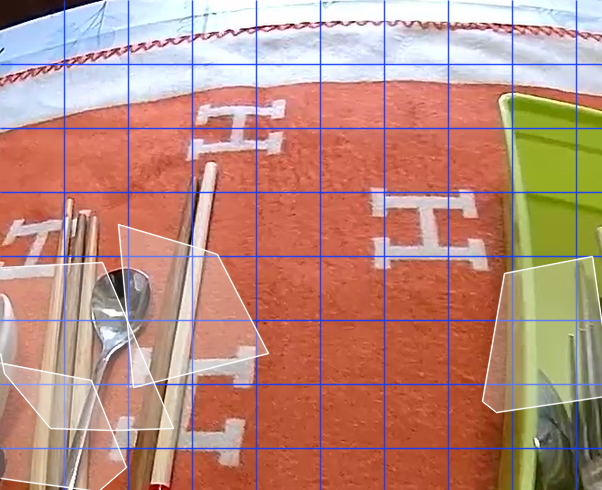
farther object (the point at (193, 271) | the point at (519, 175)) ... the point at (193, 271)
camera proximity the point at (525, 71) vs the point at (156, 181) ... the point at (156, 181)
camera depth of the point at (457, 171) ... 248 mm
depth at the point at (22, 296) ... 224 mm
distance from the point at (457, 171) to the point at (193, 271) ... 126 mm
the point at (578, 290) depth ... 201 mm
